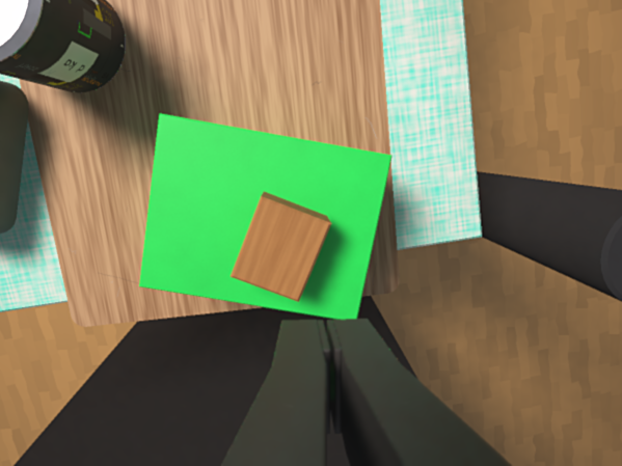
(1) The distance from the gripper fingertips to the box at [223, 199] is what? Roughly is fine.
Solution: 143 mm.
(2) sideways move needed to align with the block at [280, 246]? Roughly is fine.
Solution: 12 mm left.
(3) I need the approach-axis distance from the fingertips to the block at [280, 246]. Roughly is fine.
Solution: 107 mm.
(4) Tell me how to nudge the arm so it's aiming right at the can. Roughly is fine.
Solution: 131 mm left / 114 mm up.
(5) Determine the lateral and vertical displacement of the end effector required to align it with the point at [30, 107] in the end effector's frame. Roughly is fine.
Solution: 202 mm left / 87 mm up.
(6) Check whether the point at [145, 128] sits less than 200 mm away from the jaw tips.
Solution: No.
